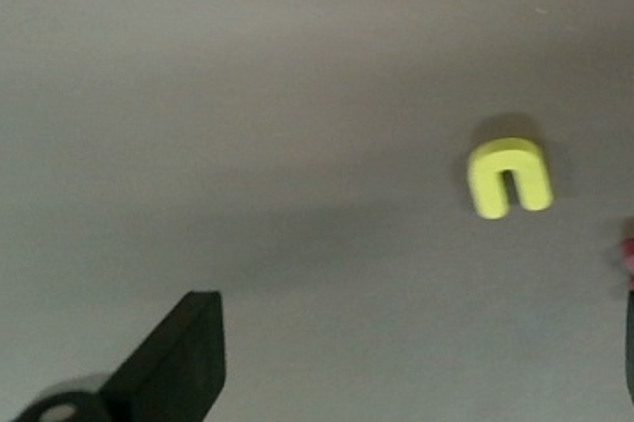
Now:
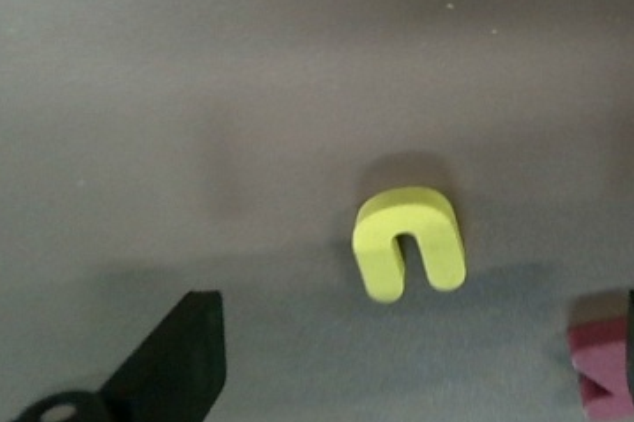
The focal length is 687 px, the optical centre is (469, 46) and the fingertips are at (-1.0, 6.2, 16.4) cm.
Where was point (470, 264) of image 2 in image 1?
[555, 191]
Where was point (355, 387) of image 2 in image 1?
[462, 285]
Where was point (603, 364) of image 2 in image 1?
out of view
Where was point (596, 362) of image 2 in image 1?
out of view
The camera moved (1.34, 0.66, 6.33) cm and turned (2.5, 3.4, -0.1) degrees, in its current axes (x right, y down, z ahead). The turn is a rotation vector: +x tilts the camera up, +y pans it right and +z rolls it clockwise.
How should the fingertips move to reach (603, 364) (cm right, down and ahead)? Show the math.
In image 1: out of view, so can't triangulate
Estimated depth ≈ 16.7 cm
Right of the camera = (x - centre x) × depth / focal length = (603 - 469) × 16.7 / 687 = 3.3 cm
Down from the camera = (y - centre y) × depth / focal length = (364 - 46) × 16.7 / 687 = 7.7 cm
Offset = (right, down, depth) - fingertips = (3.3, 7.7, 16.7) - (-1.0, 6.2, 16.4) = (4.3, 1.5, 0.3) cm
Would closing now pinch that exact spot? maybe
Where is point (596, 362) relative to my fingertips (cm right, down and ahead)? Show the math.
In image 1: out of view, so can't triangulate
Estimated depth ≈ 16.7 cm
Right of the camera = (x - centre x) × depth / focal length = (596 - 469) × 16.7 / 687 = 3.1 cm
Down from the camera = (y - centre y) × depth / focal length = (362 - 46) × 16.7 / 687 = 7.7 cm
Offset = (right, down, depth) - fingertips = (3.1, 7.7, 16.7) - (-1.0, 6.2, 16.4) = (4.1, 1.5, 0.3) cm
Would closing now pinch that exact spot? maybe
